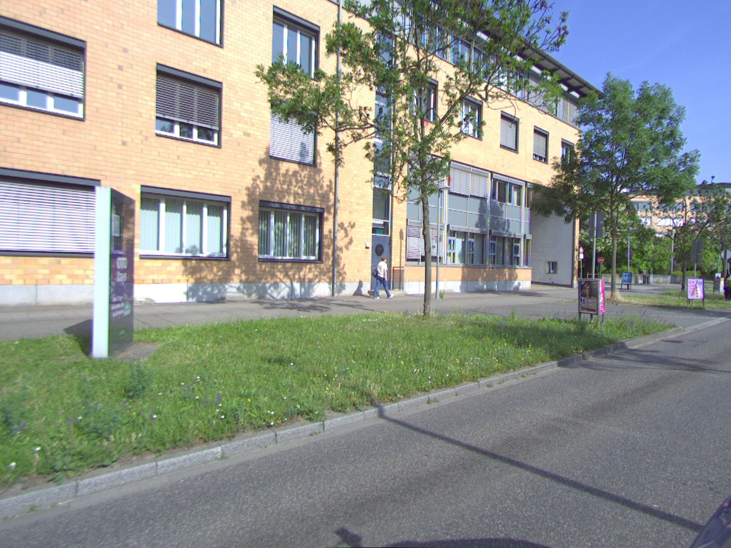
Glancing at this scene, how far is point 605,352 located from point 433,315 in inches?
174

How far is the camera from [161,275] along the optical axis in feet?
45.2

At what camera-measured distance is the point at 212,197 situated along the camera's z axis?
48.5 ft

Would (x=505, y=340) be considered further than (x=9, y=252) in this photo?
No

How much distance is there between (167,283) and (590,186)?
54.0 ft

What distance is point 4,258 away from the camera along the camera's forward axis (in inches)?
450

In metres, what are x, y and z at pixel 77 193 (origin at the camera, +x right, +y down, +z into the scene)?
(-7.78, -2.09, 12.54)

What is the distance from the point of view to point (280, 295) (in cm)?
1642

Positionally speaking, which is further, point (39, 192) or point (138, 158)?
point (138, 158)

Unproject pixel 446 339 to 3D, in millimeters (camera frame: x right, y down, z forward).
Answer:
(1524, 1195, 8533)

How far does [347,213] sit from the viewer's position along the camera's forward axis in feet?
60.1

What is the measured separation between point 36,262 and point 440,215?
16211 millimetres

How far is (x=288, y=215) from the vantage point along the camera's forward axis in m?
16.9

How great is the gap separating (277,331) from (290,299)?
695 centimetres

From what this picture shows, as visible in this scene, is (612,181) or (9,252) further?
(612,181)

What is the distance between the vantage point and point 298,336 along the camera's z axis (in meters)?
8.77

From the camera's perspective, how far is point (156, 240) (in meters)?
14.3

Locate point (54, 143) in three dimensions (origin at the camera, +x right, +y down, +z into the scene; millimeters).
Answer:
(-8035, -3260, 11992)

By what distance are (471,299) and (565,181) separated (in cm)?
772

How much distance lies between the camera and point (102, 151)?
12699 mm

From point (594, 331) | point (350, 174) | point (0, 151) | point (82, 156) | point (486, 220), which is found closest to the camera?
point (594, 331)

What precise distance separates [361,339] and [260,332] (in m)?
1.94

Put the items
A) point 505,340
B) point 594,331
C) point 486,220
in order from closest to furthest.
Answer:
1. point 505,340
2. point 594,331
3. point 486,220
